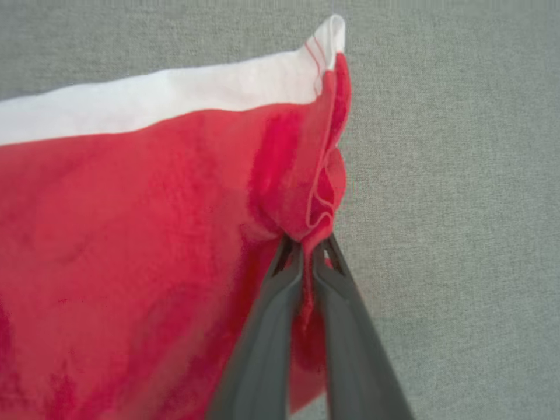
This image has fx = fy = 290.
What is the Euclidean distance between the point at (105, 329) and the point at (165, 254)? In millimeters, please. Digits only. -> 42
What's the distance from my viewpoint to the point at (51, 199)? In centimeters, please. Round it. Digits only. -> 14
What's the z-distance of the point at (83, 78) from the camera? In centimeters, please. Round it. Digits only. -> 14
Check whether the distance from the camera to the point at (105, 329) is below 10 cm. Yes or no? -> No.
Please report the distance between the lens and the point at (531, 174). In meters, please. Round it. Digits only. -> 0.18
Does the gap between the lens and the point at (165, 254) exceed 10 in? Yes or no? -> No.
